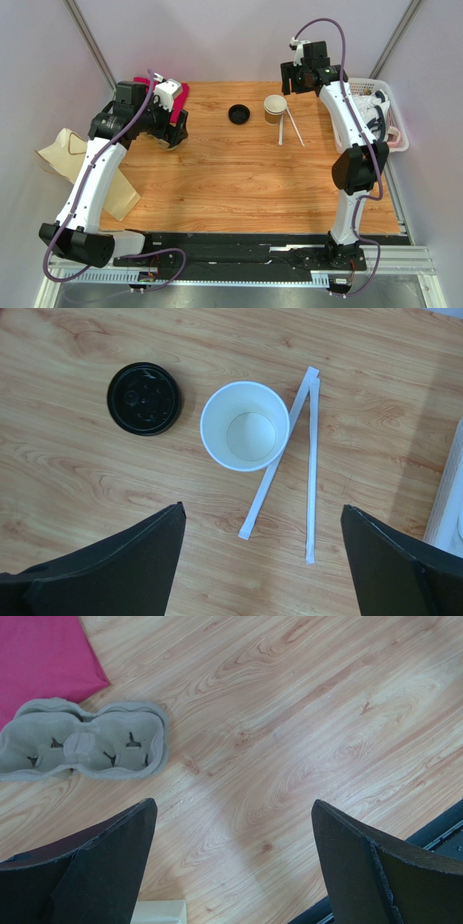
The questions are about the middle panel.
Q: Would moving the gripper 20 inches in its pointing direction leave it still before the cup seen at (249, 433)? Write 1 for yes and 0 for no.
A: 0
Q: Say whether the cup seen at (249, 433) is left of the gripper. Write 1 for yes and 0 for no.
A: 1
